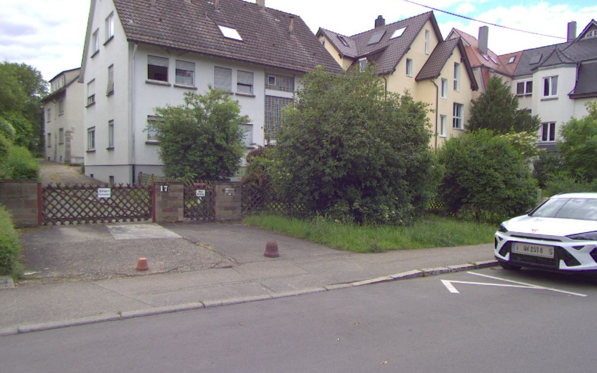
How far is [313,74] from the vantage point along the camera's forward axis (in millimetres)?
13088

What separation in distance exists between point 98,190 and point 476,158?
41.4ft

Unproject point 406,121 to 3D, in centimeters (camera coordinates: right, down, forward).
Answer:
(301, -176, 1209)

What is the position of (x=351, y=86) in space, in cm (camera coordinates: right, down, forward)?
(147, -270, 1199)

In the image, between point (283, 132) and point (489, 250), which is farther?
point (283, 132)

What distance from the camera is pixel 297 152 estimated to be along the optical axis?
12.1 metres

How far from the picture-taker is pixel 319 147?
479 inches

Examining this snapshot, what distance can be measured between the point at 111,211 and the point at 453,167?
43.0ft

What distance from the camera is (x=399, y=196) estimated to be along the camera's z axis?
42.7 ft

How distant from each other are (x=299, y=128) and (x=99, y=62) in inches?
681

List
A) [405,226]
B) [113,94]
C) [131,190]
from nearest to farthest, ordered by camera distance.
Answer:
[405,226] → [131,190] → [113,94]

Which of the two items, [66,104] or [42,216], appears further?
[66,104]

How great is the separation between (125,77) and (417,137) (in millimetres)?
14055

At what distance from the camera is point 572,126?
92.8ft

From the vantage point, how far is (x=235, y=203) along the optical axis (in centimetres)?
1089

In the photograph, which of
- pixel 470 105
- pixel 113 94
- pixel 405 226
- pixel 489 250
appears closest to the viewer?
pixel 489 250

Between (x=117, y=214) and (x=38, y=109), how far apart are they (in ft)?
216

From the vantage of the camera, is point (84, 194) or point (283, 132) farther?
point (283, 132)

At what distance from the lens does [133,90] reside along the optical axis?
19373mm

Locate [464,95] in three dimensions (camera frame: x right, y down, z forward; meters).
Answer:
(14.09, -7.45, 37.15)

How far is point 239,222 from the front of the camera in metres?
7.90

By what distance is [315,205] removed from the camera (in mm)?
10048

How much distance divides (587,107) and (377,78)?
2883 centimetres
